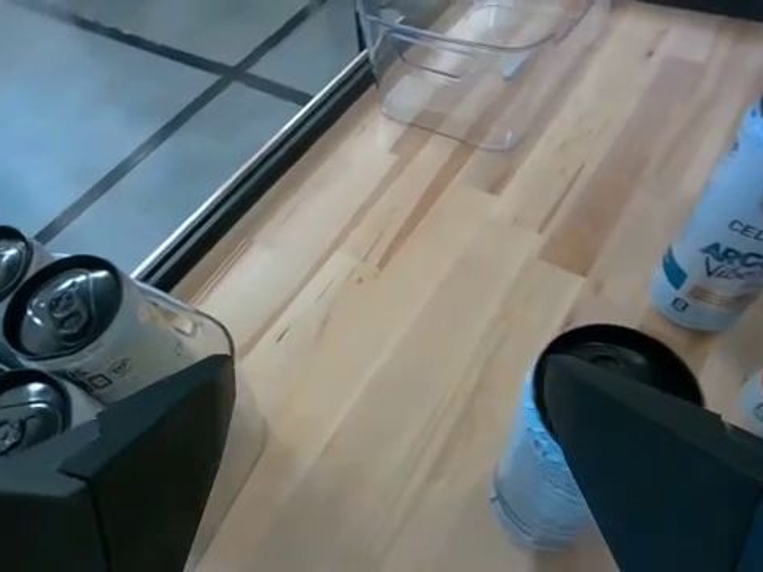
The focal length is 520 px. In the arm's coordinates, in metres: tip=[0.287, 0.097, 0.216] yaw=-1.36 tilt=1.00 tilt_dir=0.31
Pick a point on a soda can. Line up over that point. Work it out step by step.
Soda can: pixel (26, 405)
Spot straight below the gripper: (431, 561)
Offset right in the image ≈ -0.148 m
Offset up in the image ≈ 0.033 m
Image right, in the arm's axes = (cos(yaw), sin(yaw)) = (cos(-1.36), sin(-1.36)) = (0.209, -0.978)
Image up, in the arm's axes = (-sin(yaw), cos(yaw)) = (0.978, 0.209)
Move = offset right × image right + offset up × image up = -0.148 × (0.209, -0.978) + 0.033 × (0.978, 0.209) = (0.001, 0.152) m
Goal = tip + move = (0.287, 0.097) + (0.001, 0.152) = (0.288, 0.249) m
Length of the move = √(0.001² + 0.152²) = 0.152 m
Lined up before the move (within 0.02 m)? 0.152 ≥ 0.02, so no
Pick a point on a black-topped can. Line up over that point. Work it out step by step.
Black-topped can: pixel (89, 334)
Spot straight below the gripper: (431, 561)
Offset right in the image ≈ -0.131 m
Offset up in the image ≈ 0.064 m
Image right, in the arm's axes = (cos(yaw), sin(yaw)) = (cos(-1.36), sin(-1.36)) = (0.209, -0.978)
Image up, in the arm's axes = (-sin(yaw), cos(yaw)) = (0.978, 0.209)
Move = offset right × image right + offset up × image up = -0.131 × (0.209, -0.978) + 0.064 × (0.978, 0.209) = (0.035, 0.141) m
Goal = tip + move = (0.287, 0.097) + (0.035, 0.141) = (0.322, 0.238) m
Length of the move = √(0.035² + 0.141²) = 0.145 m
Lined up before the move (within 0.02 m)? 0.145 ≥ 0.02, so no
